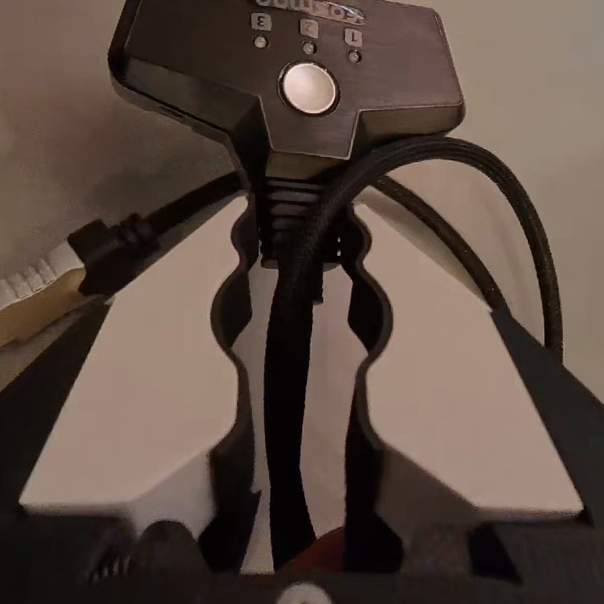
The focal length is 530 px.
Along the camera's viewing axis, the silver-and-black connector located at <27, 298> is 0.140 metres out.
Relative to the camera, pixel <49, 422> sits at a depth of 0.075 metres.
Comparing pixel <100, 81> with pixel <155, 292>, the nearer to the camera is pixel <155, 292>.
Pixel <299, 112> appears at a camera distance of 0.132 metres.
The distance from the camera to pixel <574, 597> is 0.058 metres.
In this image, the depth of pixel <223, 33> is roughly 0.131 metres.
